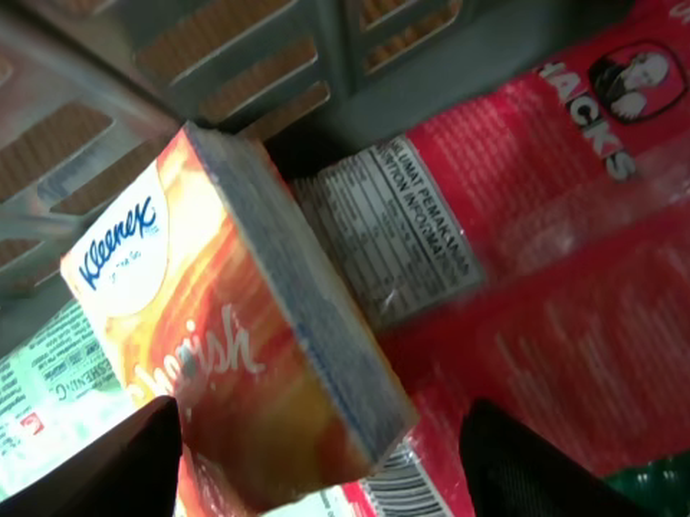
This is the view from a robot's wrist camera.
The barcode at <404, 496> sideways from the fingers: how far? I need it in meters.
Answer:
Right by 0.023 meters.
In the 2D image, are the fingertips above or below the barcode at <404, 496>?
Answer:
Above.
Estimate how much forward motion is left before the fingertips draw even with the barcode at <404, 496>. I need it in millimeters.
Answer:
8 millimeters.
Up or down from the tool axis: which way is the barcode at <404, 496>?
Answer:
Down.
